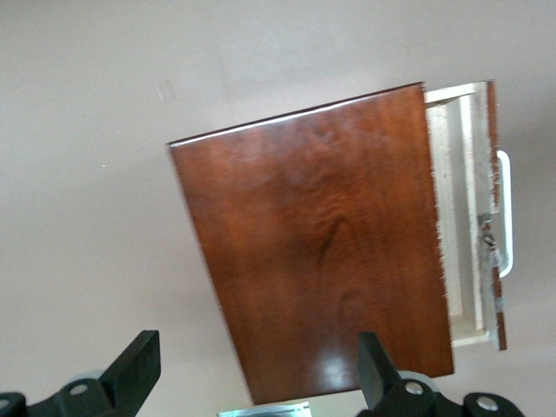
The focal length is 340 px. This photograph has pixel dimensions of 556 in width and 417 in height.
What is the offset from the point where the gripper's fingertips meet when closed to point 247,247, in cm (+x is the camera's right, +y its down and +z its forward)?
(-2.6, -2.4, 20.5)

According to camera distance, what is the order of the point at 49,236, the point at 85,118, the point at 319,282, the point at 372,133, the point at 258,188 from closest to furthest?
1. the point at 372,133
2. the point at 258,188
3. the point at 319,282
4. the point at 85,118
5. the point at 49,236

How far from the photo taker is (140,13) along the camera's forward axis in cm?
49.7

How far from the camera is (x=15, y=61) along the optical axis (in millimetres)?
525

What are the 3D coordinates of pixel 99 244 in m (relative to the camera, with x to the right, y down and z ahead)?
(-0.330, 0.059, 0.609)

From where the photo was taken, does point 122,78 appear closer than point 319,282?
No

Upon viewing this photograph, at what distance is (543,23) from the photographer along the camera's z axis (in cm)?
47.3

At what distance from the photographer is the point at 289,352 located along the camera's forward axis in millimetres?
407

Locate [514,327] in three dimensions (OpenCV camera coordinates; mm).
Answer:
(432, 212, 616)

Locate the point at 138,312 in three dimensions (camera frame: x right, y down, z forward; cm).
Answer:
(-27.4, 19.3, 64.4)

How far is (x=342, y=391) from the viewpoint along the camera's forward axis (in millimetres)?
421

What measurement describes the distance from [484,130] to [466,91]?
43mm

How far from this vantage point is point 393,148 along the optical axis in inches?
13.01

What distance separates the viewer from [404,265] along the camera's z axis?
366 millimetres

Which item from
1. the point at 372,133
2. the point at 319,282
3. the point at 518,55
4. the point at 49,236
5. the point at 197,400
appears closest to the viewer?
the point at 372,133

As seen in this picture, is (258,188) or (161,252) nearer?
(258,188)

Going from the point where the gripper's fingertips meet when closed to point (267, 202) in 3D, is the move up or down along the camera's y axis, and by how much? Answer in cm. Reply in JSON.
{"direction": "up", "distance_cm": 7.2}

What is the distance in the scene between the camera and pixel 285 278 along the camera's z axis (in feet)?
1.240

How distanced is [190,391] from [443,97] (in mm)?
698

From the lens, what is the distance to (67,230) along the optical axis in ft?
1.981

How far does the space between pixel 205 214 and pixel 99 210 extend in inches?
13.06

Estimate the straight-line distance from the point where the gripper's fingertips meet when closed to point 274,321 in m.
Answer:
0.240

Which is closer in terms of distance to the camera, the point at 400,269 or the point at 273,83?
the point at 400,269

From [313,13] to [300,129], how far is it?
0.260 m

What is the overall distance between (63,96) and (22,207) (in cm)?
21.7

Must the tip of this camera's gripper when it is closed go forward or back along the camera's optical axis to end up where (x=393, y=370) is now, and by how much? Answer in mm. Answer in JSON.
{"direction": "back", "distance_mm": 49}

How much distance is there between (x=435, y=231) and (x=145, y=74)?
0.472 meters
